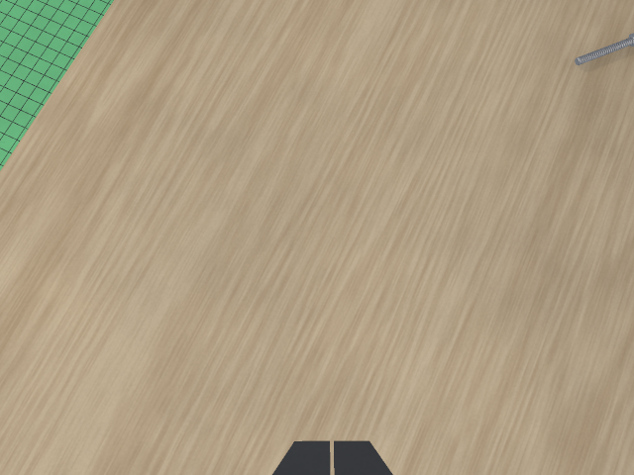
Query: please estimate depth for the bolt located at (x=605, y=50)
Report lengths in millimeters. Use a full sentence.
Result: Along the camera's viewing axis, the bolt located at (x=605, y=50) is 219 millimeters out.
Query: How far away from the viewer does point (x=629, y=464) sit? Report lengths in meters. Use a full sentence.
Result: The distance between the lens and point (x=629, y=464) is 0.183 meters.
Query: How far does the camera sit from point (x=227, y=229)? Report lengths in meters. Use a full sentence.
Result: From the lens, point (x=227, y=229) is about 0.201 meters away.
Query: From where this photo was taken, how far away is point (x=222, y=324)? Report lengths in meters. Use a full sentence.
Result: From where the picture was taken, point (x=222, y=324) is about 0.192 meters away.
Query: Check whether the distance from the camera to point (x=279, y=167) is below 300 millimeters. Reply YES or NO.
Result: YES
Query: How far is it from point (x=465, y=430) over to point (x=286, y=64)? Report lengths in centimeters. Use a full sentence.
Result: The direct distance between point (x=465, y=430) and point (x=286, y=64) works out to 14.3 centimeters.
